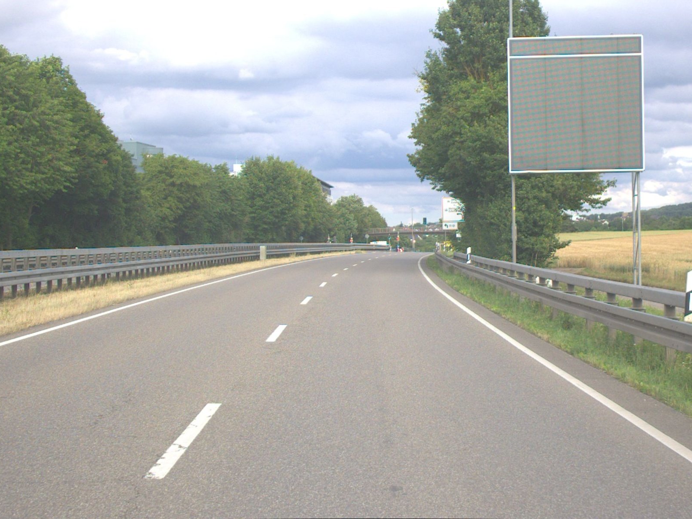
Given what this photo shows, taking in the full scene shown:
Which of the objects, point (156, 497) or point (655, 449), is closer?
point (156, 497)

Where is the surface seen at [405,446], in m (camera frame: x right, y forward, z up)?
(0.43, 10.77, -1.35)

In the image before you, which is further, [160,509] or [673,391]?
[673,391]

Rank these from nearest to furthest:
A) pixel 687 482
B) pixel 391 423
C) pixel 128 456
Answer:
pixel 687 482 < pixel 128 456 < pixel 391 423

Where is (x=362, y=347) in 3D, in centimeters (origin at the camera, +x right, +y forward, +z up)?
(22, 1981, -117)

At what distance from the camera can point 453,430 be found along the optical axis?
11.5 m

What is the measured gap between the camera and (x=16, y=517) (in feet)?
26.1

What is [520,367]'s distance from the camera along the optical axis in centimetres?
1715

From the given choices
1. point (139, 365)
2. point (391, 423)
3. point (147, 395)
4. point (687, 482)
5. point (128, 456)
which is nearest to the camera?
point (687, 482)

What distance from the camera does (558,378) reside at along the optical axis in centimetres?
1591

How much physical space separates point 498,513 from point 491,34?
192 feet

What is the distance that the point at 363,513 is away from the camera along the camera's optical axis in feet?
26.6

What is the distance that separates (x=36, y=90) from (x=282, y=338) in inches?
2295

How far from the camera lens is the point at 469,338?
21852 millimetres

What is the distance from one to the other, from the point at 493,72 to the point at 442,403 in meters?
55.4

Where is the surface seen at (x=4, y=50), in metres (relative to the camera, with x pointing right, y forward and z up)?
(-17.74, 77.13, 10.78)

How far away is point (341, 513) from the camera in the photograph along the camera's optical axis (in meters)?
8.03

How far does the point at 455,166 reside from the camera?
70.2 meters

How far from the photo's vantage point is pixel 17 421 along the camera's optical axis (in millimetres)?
11931

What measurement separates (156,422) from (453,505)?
13.6ft

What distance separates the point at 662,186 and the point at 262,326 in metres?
17.9

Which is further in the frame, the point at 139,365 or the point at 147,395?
the point at 139,365

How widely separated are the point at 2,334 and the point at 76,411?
8.85 m
